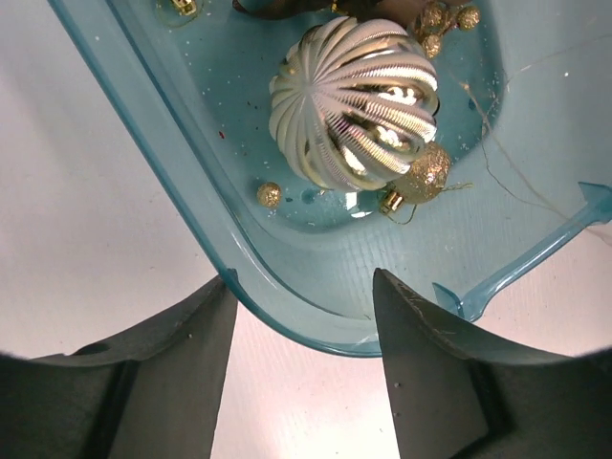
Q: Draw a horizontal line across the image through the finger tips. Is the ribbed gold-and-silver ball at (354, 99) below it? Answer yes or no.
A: No.
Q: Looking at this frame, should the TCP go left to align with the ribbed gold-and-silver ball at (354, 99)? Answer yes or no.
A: No.
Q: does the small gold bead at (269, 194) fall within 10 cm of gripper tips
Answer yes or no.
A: Yes.
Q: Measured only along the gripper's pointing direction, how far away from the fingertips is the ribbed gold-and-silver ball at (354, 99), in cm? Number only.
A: 5.0
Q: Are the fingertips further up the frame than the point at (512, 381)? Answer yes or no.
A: Yes.
